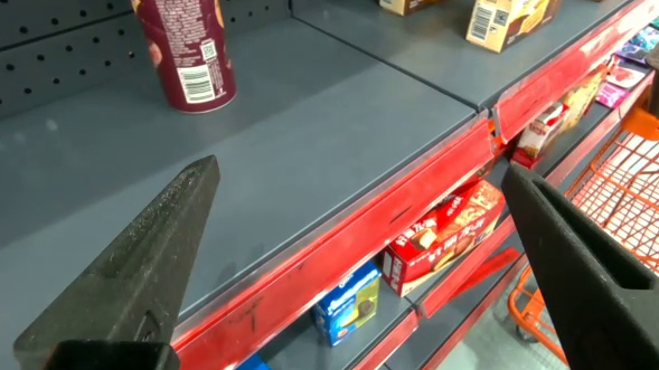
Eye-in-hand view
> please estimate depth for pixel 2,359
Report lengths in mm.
Close to 195 mm.
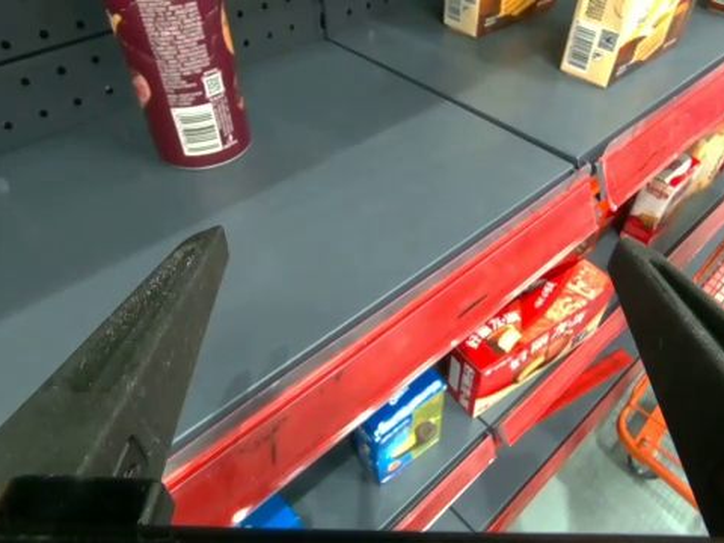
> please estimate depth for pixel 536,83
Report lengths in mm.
Close to 414 mm.
